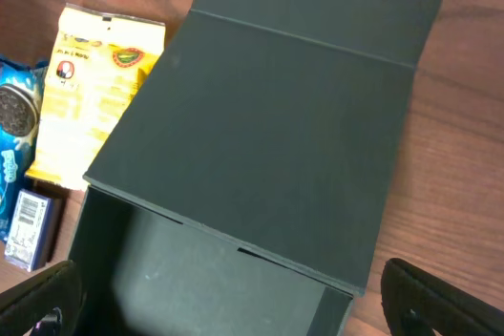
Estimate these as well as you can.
Measure the small box at (36, 208) for me, longest side. Answer in mm. Roughly is fine. Format: JSON
Answer:
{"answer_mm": 75}
How far back from the lens is the small box at (36, 208)? Answer in mm. Roughly is fine. Format: JSON
Answer:
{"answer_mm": 304}
How wide must the gripper open to fit around the small box at (36, 208)? Answer in mm. Roughly is fine. Format: JSON
Answer:
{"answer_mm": 43}
Tell me the distance from the viewpoint to the yellow foil snack packet at (109, 44). Answer in mm. Roughly is fine. Format: JSON
Answer:
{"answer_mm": 279}
